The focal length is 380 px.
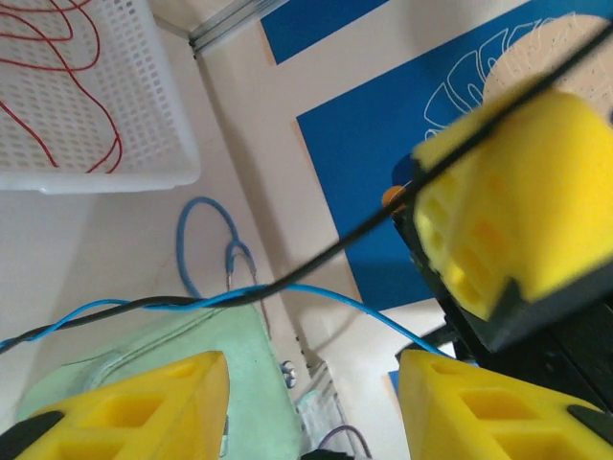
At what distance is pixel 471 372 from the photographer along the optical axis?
0.077m

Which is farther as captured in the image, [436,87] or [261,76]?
[261,76]

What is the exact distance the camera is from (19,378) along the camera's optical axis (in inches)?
12.52

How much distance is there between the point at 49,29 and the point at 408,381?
0.558 m

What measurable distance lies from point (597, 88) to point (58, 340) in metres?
0.777

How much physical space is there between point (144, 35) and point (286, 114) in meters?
0.337

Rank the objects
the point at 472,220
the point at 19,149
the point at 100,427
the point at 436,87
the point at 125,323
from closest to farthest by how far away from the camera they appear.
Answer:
1. the point at 100,427
2. the point at 472,220
3. the point at 19,149
4. the point at 125,323
5. the point at 436,87

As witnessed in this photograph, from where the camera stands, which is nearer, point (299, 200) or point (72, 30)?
point (72, 30)

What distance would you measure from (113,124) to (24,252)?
0.193 metres

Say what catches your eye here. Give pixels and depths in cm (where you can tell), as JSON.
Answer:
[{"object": "blue stethoscope tube", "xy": [181, 240], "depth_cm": 53.4}, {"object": "red cable", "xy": [66, 68]}, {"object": "blue cable", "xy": [326, 292]}, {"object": "black cable", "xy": [317, 259]}, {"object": "white basket", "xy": [145, 153], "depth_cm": 46.5}]

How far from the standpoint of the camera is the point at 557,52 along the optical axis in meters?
0.577

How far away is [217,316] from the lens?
429 mm

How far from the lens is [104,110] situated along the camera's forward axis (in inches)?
18.24

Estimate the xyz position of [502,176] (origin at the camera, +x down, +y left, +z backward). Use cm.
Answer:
(-1.0, -3.8, -7.4)

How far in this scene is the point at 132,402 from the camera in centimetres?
7.3

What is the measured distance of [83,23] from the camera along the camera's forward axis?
18.37 inches

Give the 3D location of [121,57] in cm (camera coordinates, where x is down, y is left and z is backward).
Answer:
(-21.5, 23.2, -46.5)

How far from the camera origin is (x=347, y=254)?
29.39 inches
